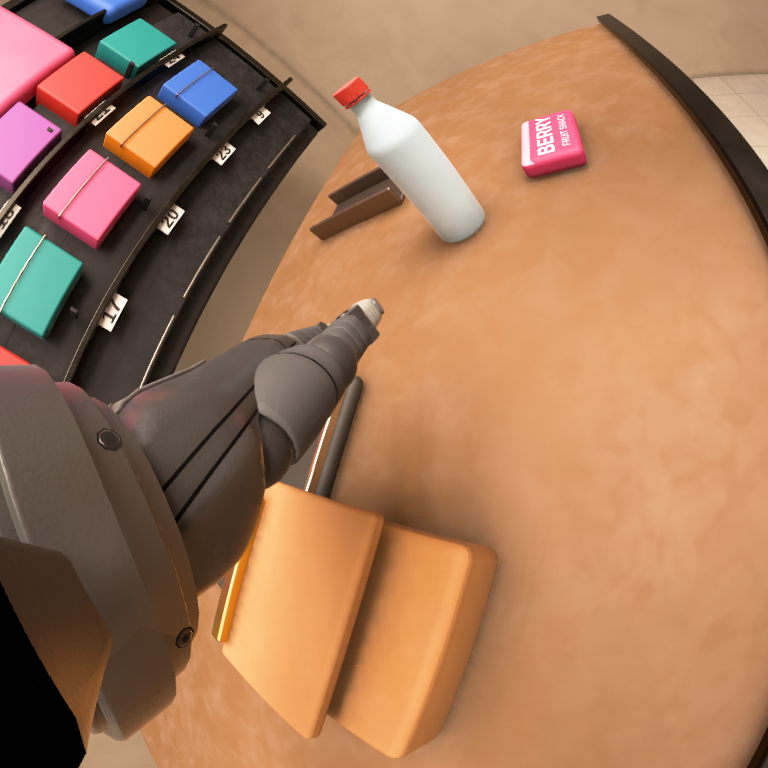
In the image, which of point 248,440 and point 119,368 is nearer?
point 248,440

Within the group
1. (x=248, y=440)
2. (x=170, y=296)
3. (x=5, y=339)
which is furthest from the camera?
(x=170, y=296)

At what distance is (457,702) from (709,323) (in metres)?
0.284

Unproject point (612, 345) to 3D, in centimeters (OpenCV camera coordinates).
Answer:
(14.9, -2.5, 20.1)

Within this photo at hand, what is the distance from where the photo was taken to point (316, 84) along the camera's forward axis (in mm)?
1996

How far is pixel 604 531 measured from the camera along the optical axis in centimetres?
16.0

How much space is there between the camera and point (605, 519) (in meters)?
0.162

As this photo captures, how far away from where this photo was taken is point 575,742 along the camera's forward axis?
0.104 m

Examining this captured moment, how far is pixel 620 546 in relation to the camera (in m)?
0.150

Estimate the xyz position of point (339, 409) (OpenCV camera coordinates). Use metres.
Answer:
(-0.039, 0.023, 0.316)

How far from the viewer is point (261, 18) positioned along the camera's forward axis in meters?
1.451

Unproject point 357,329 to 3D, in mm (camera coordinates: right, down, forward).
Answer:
(-9, -18, 120)

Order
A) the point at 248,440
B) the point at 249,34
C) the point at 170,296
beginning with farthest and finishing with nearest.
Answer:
1. the point at 249,34
2. the point at 170,296
3. the point at 248,440

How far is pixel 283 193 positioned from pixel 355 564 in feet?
7.345

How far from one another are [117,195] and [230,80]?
688 mm

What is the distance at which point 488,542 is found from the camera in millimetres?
201

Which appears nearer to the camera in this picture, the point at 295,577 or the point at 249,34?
the point at 295,577

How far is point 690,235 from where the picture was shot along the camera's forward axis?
182 millimetres

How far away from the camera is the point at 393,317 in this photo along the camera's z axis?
357mm

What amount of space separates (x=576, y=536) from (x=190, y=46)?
1546mm

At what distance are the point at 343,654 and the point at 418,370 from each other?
0.223 metres

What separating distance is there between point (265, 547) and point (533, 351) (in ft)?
0.758

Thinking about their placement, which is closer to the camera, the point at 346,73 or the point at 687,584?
the point at 687,584
